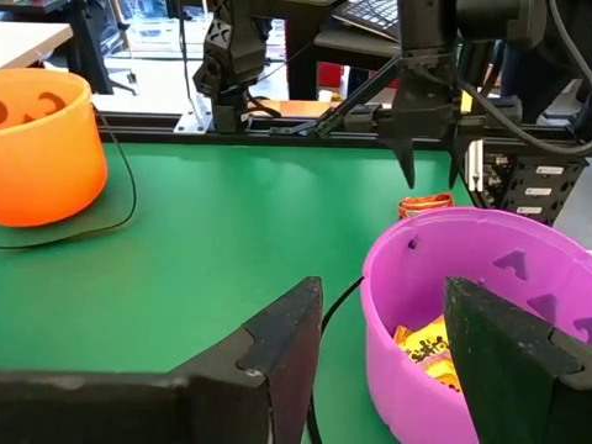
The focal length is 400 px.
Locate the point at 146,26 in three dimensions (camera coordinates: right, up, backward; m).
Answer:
(-1.123, 1.476, -3.126)

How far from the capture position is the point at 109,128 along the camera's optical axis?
655 millimetres

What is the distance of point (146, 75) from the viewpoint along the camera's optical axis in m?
2.77

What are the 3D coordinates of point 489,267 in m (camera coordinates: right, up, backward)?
(0.171, -0.040, -0.339)

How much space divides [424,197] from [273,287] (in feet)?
0.76

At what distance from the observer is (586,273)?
28.5 cm

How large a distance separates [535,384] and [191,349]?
350mm

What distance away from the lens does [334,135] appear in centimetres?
63.9

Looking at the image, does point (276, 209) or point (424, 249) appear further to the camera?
point (276, 209)

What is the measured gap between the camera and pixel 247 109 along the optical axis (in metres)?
0.65

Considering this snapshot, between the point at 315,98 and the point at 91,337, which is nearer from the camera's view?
the point at 91,337

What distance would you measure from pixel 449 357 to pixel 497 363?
0.26 m

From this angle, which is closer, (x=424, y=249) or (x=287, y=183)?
(x=424, y=249)

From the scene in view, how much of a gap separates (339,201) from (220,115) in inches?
9.35

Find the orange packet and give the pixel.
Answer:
(424, 206)

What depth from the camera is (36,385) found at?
1.50 inches

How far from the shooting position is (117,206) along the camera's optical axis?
526 mm

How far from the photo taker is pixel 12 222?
47.6 centimetres
